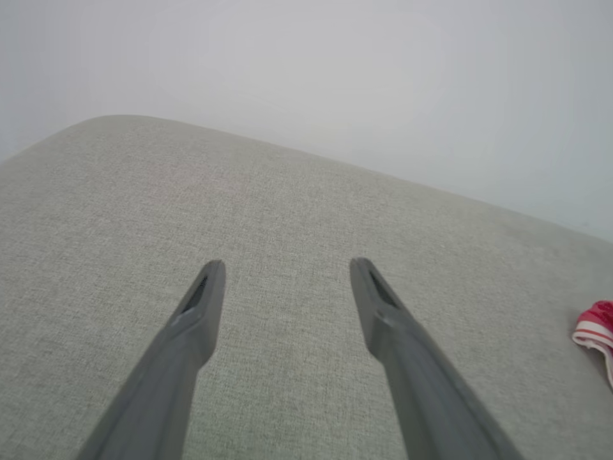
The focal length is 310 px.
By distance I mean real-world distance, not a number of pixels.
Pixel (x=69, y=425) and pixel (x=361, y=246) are 9 in apart.
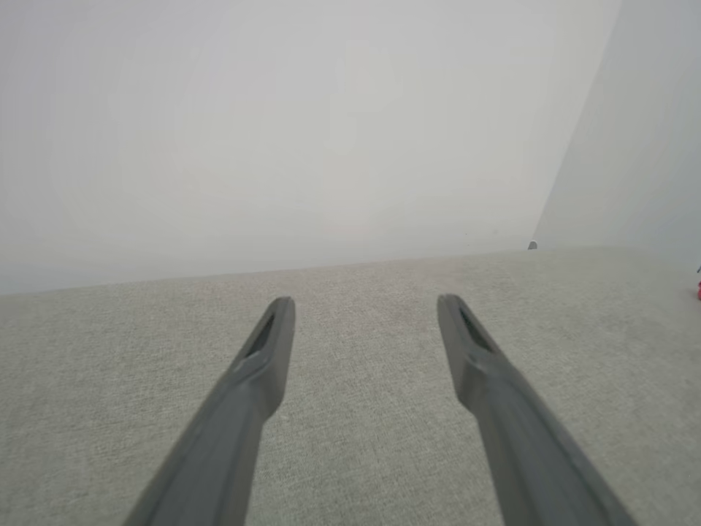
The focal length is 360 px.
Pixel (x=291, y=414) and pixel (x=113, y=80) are 15 in apart.
